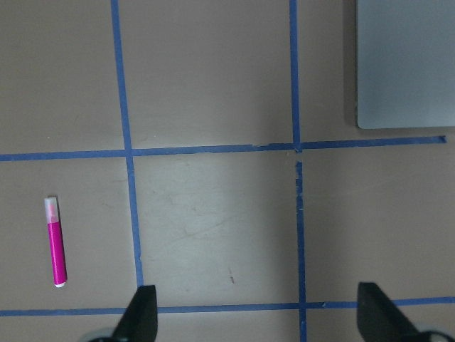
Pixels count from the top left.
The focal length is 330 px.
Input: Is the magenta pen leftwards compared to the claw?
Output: yes
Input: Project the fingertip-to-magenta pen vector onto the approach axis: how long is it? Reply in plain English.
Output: It's 31.2 cm.
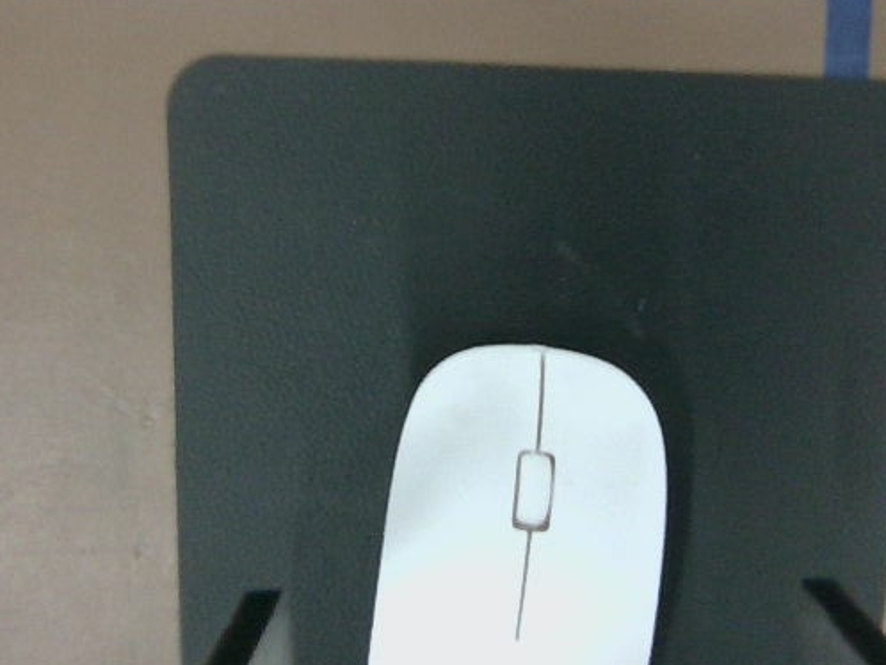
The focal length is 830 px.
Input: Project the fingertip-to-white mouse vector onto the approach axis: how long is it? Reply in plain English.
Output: It's 0.6 cm.
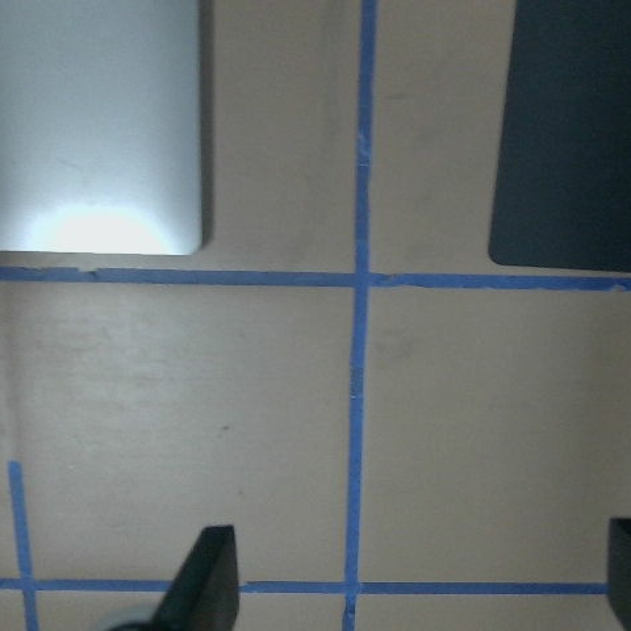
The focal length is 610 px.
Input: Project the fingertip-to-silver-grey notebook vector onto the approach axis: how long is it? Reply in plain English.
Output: It's 24.4 cm.
